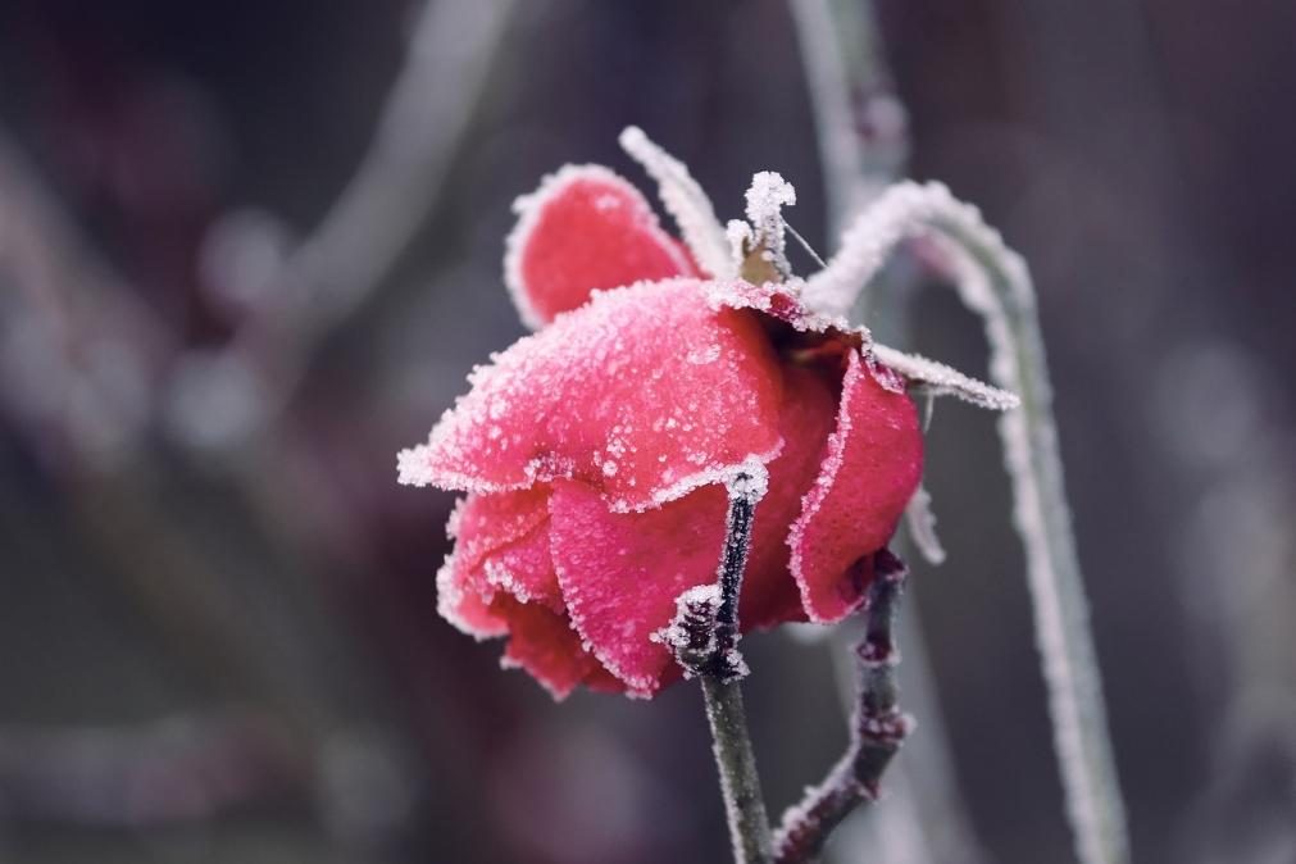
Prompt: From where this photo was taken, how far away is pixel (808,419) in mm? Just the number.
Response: 238

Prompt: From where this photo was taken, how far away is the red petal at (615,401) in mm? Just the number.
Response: 229

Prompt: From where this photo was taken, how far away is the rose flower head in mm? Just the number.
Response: 225

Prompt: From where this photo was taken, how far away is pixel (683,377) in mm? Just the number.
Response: 230

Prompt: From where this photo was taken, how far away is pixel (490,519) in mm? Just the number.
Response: 238

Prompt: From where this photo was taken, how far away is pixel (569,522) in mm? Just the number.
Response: 230

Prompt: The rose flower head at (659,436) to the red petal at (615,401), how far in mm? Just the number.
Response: 7

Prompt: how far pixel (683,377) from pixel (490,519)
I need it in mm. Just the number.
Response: 28

